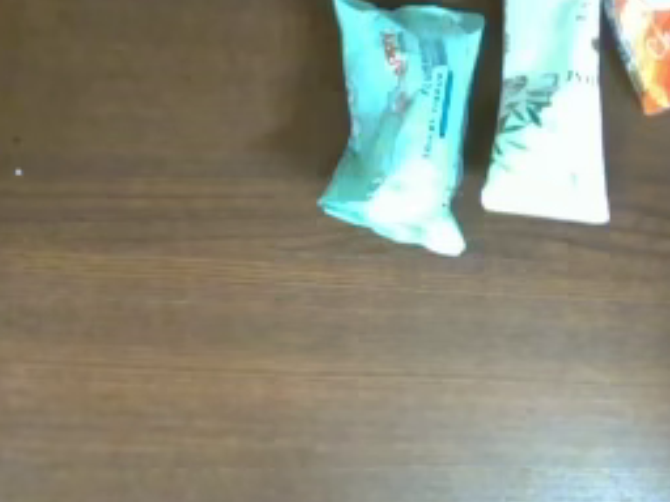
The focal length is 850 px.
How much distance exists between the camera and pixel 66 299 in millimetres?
405

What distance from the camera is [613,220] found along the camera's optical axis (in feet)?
1.52

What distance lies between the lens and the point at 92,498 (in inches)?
16.23

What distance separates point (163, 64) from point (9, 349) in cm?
15.6

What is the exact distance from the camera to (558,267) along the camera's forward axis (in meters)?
0.46

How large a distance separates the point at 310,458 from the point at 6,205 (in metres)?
0.19

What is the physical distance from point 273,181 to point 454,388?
0.14 metres

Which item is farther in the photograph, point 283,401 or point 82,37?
point 283,401

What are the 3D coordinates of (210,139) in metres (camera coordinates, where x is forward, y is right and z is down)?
(0.416, -0.062, -0.055)

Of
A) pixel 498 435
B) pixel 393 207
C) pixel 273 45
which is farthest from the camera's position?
pixel 498 435

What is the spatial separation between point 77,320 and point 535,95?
244mm

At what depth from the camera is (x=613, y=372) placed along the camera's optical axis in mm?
465

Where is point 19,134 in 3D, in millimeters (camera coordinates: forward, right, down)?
(397, -152, -56)

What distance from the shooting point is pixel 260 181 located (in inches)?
16.61

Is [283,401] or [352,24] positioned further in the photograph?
[283,401]

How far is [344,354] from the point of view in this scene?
43.5 cm

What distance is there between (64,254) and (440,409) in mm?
205

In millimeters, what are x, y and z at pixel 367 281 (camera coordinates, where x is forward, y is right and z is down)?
(436, 16, 14)

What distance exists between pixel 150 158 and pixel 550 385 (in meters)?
0.24

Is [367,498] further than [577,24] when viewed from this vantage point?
Yes

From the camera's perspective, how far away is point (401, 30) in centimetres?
39.0

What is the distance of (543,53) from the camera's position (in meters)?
0.41

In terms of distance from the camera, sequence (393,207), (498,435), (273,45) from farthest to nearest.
1. (498,435)
2. (273,45)
3. (393,207)
